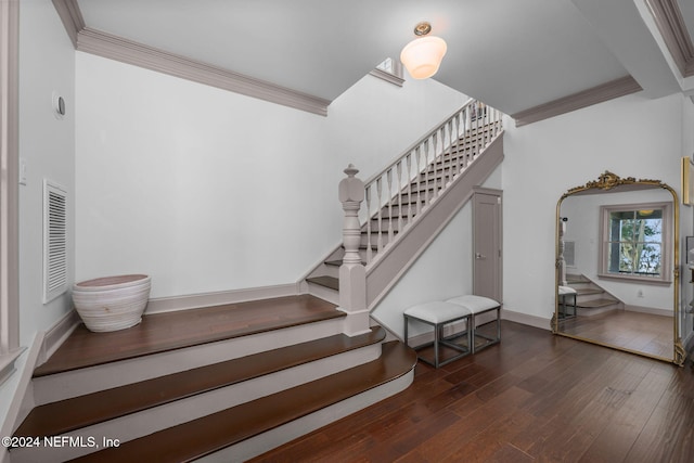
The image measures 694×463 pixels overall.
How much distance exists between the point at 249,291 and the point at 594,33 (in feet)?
12.8

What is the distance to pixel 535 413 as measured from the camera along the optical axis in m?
2.02

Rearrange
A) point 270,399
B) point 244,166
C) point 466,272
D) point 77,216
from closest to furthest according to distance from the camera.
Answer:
point 270,399 → point 77,216 → point 244,166 → point 466,272

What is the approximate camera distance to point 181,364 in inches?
74.6

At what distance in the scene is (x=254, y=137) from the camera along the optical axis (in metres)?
3.09

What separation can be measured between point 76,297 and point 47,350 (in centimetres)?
38

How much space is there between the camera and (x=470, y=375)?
8.37 ft

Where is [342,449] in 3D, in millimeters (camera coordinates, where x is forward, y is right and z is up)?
(1682, -29, -1276)

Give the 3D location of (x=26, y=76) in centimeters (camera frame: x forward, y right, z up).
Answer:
(155, -173, 84)

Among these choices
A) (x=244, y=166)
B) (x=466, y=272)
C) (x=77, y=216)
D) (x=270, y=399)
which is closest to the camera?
(x=270, y=399)

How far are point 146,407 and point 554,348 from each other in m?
3.69

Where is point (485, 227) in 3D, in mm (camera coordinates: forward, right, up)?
(3975, 1914, 60)

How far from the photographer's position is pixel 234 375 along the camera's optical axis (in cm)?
185

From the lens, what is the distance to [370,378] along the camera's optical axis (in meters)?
2.17

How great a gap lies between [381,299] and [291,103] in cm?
240

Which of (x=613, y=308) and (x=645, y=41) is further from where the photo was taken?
(x=613, y=308)

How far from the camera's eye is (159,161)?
2619 millimetres

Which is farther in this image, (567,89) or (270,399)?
(567,89)

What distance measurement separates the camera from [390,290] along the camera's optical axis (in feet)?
9.65

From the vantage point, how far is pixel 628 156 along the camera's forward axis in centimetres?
311

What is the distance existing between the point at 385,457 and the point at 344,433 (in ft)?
1.00

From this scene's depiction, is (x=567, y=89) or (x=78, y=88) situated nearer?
(x=78, y=88)

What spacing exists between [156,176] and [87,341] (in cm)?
141
